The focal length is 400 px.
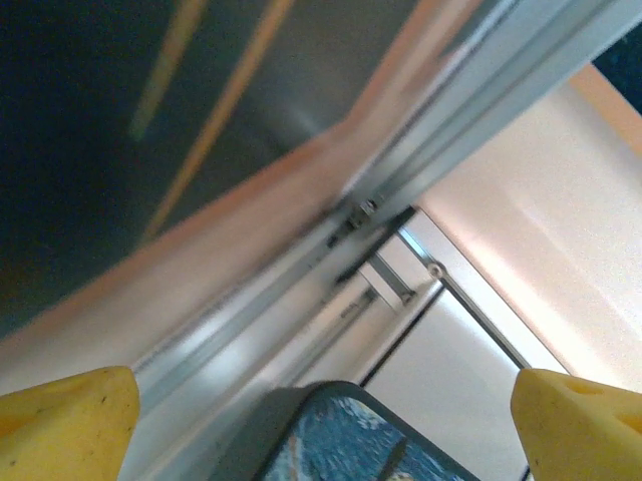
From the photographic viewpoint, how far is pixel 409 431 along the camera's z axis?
0.395ft

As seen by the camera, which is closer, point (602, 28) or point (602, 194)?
point (602, 28)

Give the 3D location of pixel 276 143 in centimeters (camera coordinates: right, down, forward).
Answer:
(-1.0, -2.3, 9.3)

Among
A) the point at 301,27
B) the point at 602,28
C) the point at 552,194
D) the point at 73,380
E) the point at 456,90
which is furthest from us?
the point at 552,194

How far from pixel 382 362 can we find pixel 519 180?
11.6cm

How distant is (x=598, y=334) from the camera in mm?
220

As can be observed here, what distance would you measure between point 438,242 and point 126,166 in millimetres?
215

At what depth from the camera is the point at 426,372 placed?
21.3 cm

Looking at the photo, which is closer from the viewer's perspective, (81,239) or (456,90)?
(81,239)

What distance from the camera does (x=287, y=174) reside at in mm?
121

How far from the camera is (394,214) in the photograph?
24.7 centimetres

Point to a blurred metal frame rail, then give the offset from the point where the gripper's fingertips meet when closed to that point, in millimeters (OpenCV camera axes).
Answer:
(401, 170), offset (44, -74, 123)

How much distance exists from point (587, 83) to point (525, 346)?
153 mm

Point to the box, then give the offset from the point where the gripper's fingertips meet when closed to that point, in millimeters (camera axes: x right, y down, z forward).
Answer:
(351, 441), offset (8, 23, 20)

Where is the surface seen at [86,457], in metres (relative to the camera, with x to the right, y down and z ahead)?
(-0.044, 0.041, 0.075)

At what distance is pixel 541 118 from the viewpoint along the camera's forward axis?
176mm

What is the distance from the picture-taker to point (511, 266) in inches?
9.11

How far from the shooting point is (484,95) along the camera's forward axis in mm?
161
